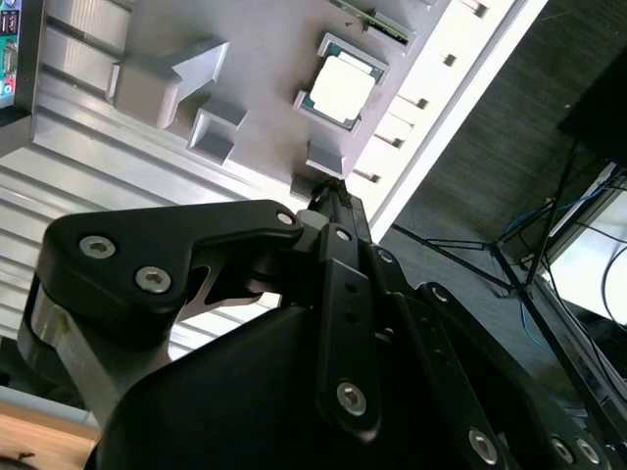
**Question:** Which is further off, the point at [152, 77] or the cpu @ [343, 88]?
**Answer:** That's the cpu @ [343, 88].

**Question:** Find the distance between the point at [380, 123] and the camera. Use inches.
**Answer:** Approximately 14 in.

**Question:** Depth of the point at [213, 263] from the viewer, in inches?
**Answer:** It's roughly 4 in from the lens.

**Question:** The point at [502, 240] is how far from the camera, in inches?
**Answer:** I'd estimate 49 in.

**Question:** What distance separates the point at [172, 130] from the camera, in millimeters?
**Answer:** The point at [172, 130] sits about 352 mm away.

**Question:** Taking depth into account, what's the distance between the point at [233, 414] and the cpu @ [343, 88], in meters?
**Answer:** Roughly 0.29 m in a straight line.

